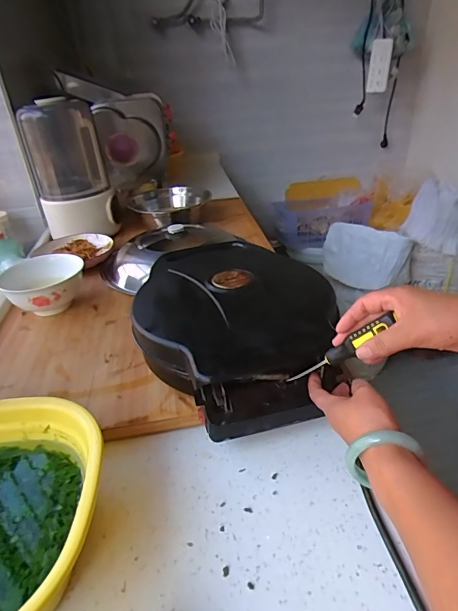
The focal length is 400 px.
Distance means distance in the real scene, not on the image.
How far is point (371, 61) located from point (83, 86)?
4.117 feet

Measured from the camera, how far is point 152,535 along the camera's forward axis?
42.5cm

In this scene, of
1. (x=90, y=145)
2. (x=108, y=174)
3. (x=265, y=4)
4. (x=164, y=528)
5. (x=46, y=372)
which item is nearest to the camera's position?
(x=164, y=528)

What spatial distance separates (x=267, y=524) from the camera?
1.393 feet

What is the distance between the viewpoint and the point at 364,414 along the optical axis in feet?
1.207

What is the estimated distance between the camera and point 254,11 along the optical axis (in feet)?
5.589

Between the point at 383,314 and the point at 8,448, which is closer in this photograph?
the point at 383,314

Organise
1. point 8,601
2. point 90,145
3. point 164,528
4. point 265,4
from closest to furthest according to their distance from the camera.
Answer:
1. point 8,601
2. point 164,528
3. point 90,145
4. point 265,4

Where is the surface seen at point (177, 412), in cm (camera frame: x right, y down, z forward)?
(-6.9, 14.3, 53.5)

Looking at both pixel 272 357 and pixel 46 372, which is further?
pixel 46 372

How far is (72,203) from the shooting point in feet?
3.317

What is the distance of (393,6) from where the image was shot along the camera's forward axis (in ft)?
5.643

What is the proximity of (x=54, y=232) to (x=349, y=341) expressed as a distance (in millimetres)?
934

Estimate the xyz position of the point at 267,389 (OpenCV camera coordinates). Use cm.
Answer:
(4.7, 10.2, 48.5)

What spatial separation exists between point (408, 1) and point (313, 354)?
81.78 inches

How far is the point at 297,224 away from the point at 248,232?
1023 mm

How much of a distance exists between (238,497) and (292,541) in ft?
0.246

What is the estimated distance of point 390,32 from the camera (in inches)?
66.66

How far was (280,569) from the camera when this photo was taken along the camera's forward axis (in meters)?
0.386

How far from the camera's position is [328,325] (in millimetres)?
491

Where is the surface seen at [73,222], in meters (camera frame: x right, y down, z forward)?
(-0.415, -0.222, 1.070)

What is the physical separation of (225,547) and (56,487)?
191 mm
